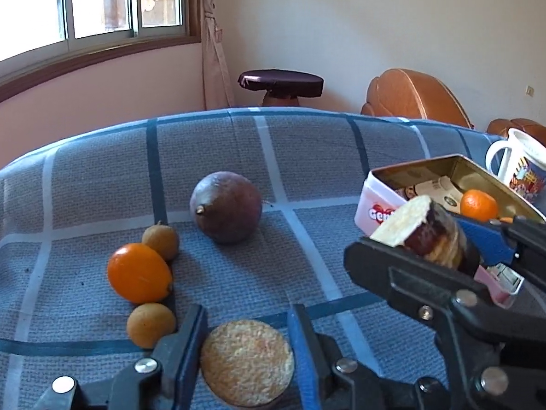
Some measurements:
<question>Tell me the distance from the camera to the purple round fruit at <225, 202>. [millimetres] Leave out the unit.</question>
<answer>181</answer>
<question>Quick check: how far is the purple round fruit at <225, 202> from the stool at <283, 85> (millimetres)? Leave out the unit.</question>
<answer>1779</answer>
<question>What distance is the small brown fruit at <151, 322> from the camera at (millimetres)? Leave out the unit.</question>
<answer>140</answer>
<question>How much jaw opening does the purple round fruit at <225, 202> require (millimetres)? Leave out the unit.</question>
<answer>51</answer>
